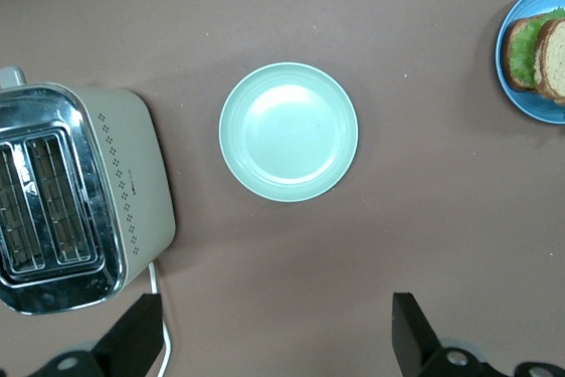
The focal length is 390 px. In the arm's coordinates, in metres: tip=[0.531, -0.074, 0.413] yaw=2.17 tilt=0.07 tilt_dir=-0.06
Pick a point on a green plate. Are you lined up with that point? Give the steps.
Green plate: pixel (288, 118)
Where the gripper would land: (309, 154)
Offset right in the image ≈ -0.030 m
Offset up in the image ≈ 0.054 m
Image right, in the arm's axes = (cos(yaw), sin(yaw)) = (cos(2.17), sin(2.17)) = (-0.564, 0.826)
Image up, in the arm's axes = (-sin(yaw), cos(yaw)) = (-0.826, -0.564)
Move = offset right × image right + offset up × image up = -0.030 × (-0.564, 0.826) + 0.054 × (-0.826, -0.564) = (-0.028, -0.055) m
Goal = tip + move = (0.531, -0.074) + (-0.028, -0.055) = (0.503, -0.129) m
Length of the move = √((-0.028)² + (-0.055)²) = 0.062 m
Lined up (within 0.02 m)? 0.062 ≥ 0.02, so no
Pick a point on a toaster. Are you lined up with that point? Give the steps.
Toaster: pixel (75, 216)
Where the gripper would land: (309, 154)
Offset right in the image ≈ -0.256 m
Offset up in the image ≈ -0.042 m
Image right, in the arm's axes = (cos(yaw), sin(yaw)) = (cos(2.17), sin(2.17)) = (-0.564, 0.826)
Image up, in the arm's axes = (-sin(yaw), cos(yaw)) = (-0.826, -0.564)
Move = offset right × image right + offset up × image up = -0.256 × (-0.564, 0.826) + (-0.042) × (-0.826, -0.564) = (0.179, -0.188) m
Goal = tip + move = (0.531, -0.074) + (0.179, -0.188) = (0.710, -0.262) m
Length of the move = √(0.179² + (-0.188)²) = 0.260 m
Lined up (within 0.02 m)? 0.260 ≥ 0.02, so no
